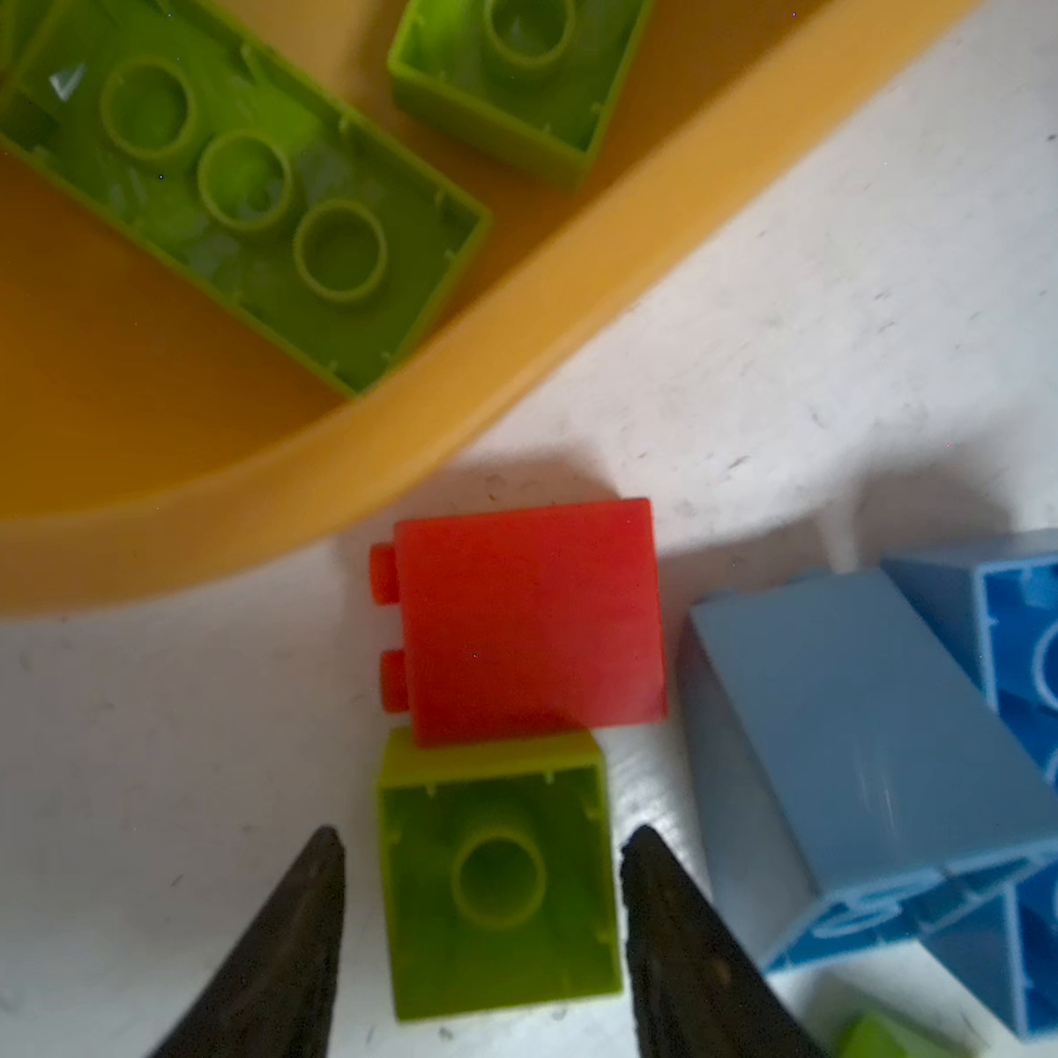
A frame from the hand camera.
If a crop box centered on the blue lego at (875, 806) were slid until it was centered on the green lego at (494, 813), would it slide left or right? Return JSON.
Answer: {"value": "left"}
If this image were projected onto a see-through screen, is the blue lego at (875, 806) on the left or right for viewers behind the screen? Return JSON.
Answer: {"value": "left"}
